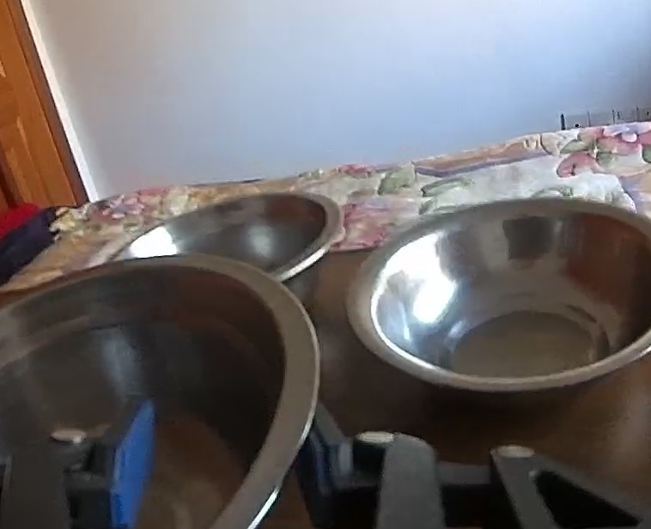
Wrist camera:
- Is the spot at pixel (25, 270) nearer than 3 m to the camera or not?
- Yes
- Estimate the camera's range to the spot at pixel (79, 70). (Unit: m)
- 2.20 m
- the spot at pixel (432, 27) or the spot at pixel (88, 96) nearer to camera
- The spot at pixel (432, 27)
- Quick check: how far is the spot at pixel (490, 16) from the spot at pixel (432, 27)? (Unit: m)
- 0.19 m
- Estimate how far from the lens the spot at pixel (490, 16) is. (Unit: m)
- 1.81 m
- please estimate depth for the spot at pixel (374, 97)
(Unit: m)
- 2.01 m
